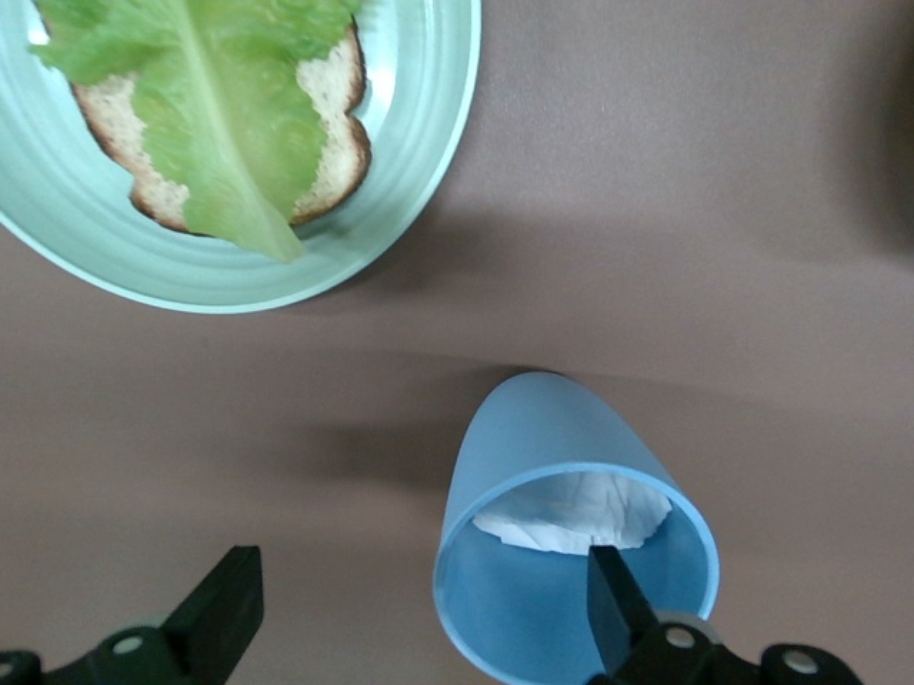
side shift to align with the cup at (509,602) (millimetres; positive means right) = 27
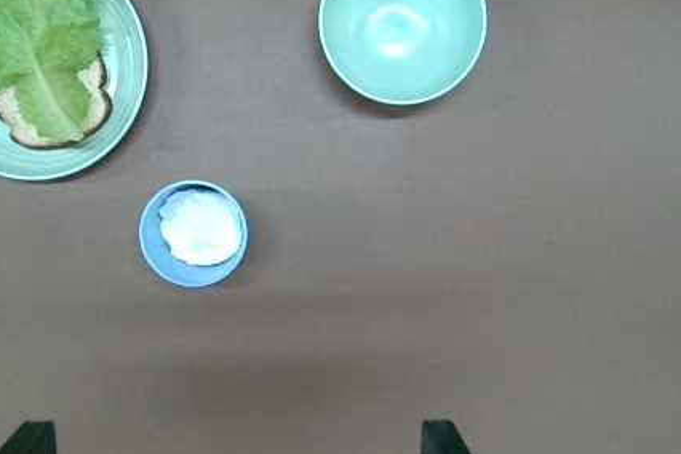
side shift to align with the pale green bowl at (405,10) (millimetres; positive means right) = 118
